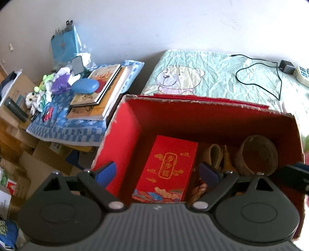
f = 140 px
From where the camera stands, is the blue case at (85,87) or the red cardboard box at (124,139) closer? Reply in plain English.

The red cardboard box is closer.

Which one is farther, camera-wise: the coiled tan strap at (214,152) or the green bear-print sheet at (193,73)? Reply in plain English.

The green bear-print sheet is farther.

From this vantage point, how far off is the round woven basket at (256,156)? (Unit: inches) Reply in plain English.

It's roughly 9.1 inches from the lens.

Is the low table at (63,127) at a shallower depth than the point at (188,113)?

No

what depth is the point at (153,178) at
(Unit: inches) Reply in plain English.

Roughly 8.6 inches from the viewpoint.

What's the z-distance of the point at (197,93) from the camera? (Unit: inches) Reply in plain English.

Looks like 14.3 inches.

What distance is the point at (248,199) from the camera at? (Unit: inches) Reply in plain English.

Estimated at 2.2 inches.

Compute the norm of the vector from the low table at (63,127) to the green bear-print sheet at (193,73). (Unit: inches) Reply in plain English.

About 18.1 inches.

